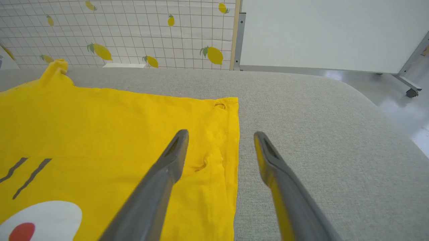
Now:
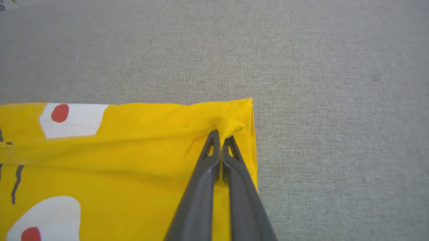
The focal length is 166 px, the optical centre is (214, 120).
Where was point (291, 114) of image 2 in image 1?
[257, 174]
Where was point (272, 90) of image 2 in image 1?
[243, 154]
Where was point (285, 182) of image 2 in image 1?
[256, 233]
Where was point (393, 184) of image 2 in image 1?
[342, 232]
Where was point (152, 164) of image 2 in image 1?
hidden
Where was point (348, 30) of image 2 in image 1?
[294, 113]
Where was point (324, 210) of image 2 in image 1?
out of view
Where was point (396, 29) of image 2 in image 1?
[327, 114]
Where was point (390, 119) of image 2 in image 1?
[331, 178]
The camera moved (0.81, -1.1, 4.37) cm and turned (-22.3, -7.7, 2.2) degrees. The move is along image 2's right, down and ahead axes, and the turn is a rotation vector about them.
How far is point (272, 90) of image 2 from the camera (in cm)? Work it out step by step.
Match in image 1: (243, 154)
Lens distortion: small
Without the rotation = (243, 154) rotated by (22.3, 7.7, -2.2) degrees = (267, 87)
Parallax in x = 267 − 272 = -5 px, too small to triangulate
Estimated depth ≈ 16.3 cm
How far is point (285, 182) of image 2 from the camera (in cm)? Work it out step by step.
Match in image 1: (256, 233)
Lens distortion: small
Without the rotation = (256, 233) rotated by (22.3, 7.7, -2.2) degrees = (275, 156)
Parallax in y = 156 − 182 = -26 px
Pixels from centre = 156 − 120 = 36 px
Depth = (focal length × move down − pixels from centre × move ahead) ÷ parallax = (166 × (-1.1) − 36 × 4.37) ÷ (-26) = (-182.6 − 157.32) ÷ (-26) = -339.92 ÷ (-26) = 13.1 cm
